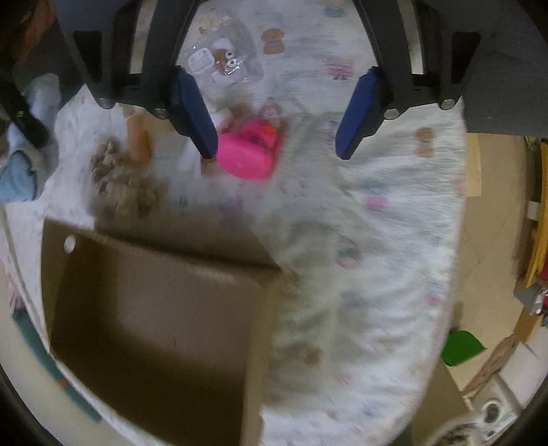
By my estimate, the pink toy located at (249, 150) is 139 mm from the camera.
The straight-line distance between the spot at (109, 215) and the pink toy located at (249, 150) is 202 mm.
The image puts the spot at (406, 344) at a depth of 158 mm.
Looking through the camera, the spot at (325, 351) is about 184 mm away.
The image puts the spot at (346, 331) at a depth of 182 mm.
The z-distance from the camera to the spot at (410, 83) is 52 mm.
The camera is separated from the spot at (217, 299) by 186 mm.
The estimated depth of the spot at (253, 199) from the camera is 166 mm.
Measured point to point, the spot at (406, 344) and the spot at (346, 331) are 71 mm apart.
